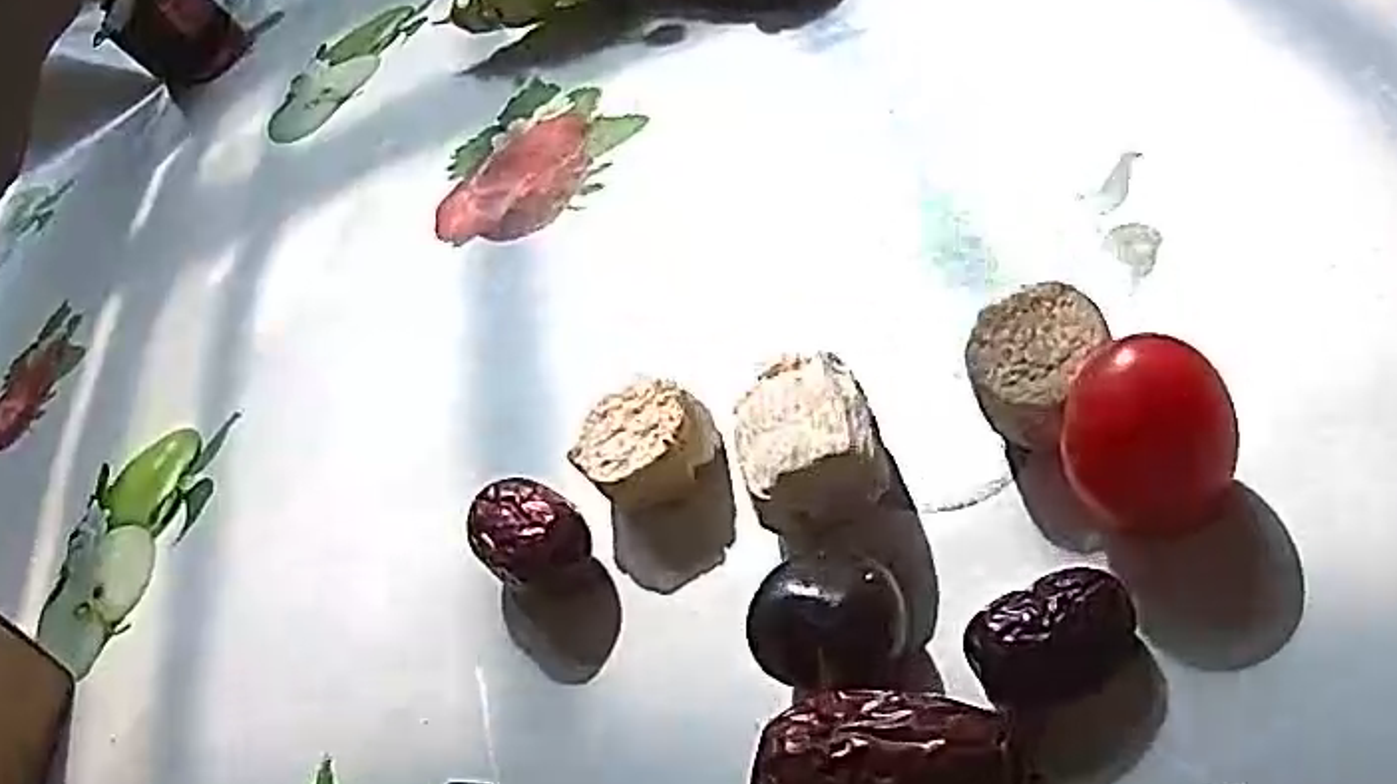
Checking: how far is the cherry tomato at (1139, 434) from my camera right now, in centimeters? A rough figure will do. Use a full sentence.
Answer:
The cherry tomato at (1139, 434) appears at a camera distance of 19 centimeters.
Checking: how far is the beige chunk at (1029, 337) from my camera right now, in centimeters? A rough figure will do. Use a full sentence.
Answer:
The beige chunk at (1029, 337) appears at a camera distance of 21 centimeters.
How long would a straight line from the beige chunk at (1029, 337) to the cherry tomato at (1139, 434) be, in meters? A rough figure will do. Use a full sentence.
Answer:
Measured in 3D, the distance from the beige chunk at (1029, 337) to the cherry tomato at (1139, 434) is 0.04 meters.
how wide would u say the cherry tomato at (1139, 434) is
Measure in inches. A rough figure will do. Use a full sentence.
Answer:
Edge to edge, the cherry tomato at (1139, 434) spans 1 inch.
